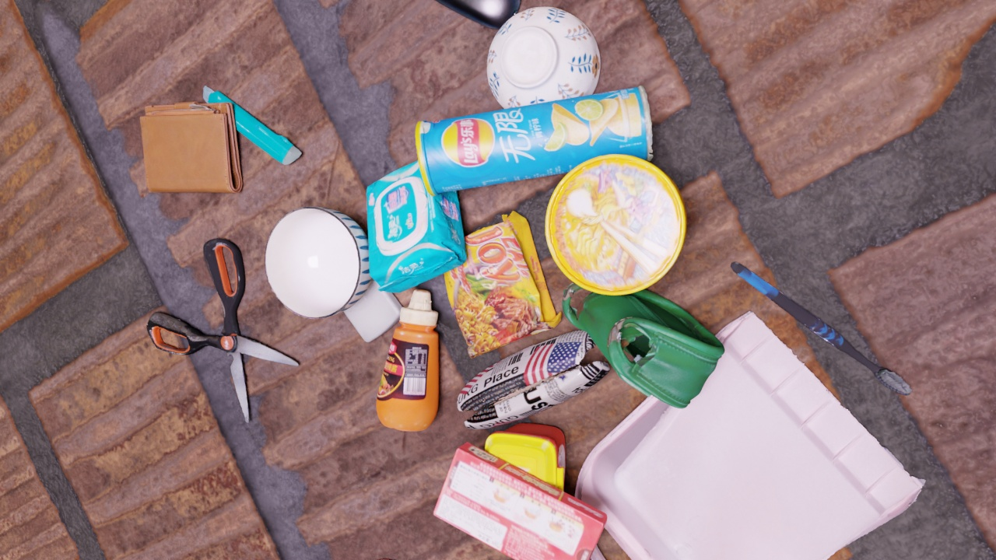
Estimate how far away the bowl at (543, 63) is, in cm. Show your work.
Edge pixels: (486, 57), (600, 57)
Real size across the line of sight ≈ 11.0 cm
Apparent size = 600 − 486 = 114 px
Focal length ≈ 710 px
Depth = focal length × real size ÷ apparent size = 710 × 11.0 ÷ 114 = 68.5 cm
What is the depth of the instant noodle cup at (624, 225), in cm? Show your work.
Edge pixels: (545, 225), (686, 225)
Real size across the line of sight ≈ 12.8 cm
Apparent size = 686 − 545 = 141 px
Depth = focal length × real size ÷ apparent size = 710 × 12.8 ÷ 141 = 64.5 cm
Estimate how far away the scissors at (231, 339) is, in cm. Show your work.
Edge pixels: (147, 323), (250, 411)
Real size across the line of sight ≈ 16.7 cm
Apparent size = √((250 − 147)² + (411 − 323)²) = 135 px
Depth = focal length × real size ÷ apparent size = 710 × 16.7 ÷ 135 = 87.8 cm
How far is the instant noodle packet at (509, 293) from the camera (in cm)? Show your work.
Edge pixels: (477, 229), (516, 339)
Real size across the line of sight ≈ 12.0 cm
Apparent size = √((516 − 477)² + (339 − 229)²) = 117 px
Depth = focal length × real size ÷ apparent size = 710 × 12.0 ÷ 117 = 72.8 cm
